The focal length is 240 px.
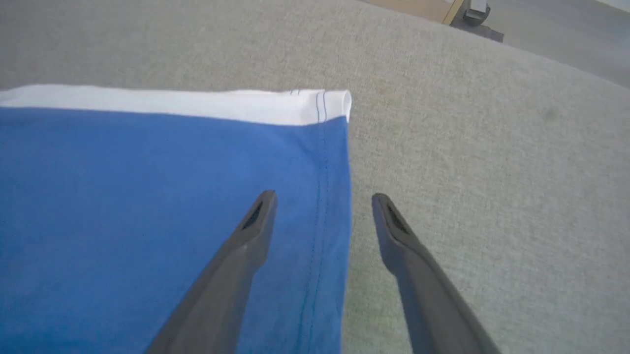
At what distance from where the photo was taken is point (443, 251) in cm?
13.5

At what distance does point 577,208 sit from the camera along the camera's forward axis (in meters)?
0.146

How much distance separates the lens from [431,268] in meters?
0.070

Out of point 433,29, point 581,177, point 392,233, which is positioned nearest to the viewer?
point 392,233

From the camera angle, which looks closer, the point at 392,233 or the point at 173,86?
the point at 392,233

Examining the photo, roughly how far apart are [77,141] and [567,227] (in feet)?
0.980

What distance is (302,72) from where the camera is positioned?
17.0 centimetres

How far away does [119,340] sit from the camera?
11.0 cm

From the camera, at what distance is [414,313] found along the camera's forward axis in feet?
0.217

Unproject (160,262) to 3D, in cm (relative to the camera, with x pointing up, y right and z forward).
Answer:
(-4.5, -7.9, 12.3)

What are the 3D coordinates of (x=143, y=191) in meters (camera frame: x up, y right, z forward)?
(-0.009, -0.095, 0.133)

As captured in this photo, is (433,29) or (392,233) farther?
(433,29)

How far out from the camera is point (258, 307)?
0.120m

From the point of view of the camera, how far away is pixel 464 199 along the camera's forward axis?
145 millimetres

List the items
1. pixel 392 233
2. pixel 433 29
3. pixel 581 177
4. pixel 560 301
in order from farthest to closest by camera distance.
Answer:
pixel 433 29 → pixel 581 177 → pixel 560 301 → pixel 392 233

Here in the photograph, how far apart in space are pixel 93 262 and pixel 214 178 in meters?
0.073

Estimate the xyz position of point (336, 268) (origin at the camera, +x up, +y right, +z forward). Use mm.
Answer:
(-48, 11, 126)

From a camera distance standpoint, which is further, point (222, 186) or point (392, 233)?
point (222, 186)

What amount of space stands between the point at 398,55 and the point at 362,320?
177mm

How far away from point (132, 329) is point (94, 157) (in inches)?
3.78

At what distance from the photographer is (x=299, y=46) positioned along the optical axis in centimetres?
17.9

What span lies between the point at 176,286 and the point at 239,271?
0.238 feet

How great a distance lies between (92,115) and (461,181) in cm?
23.0
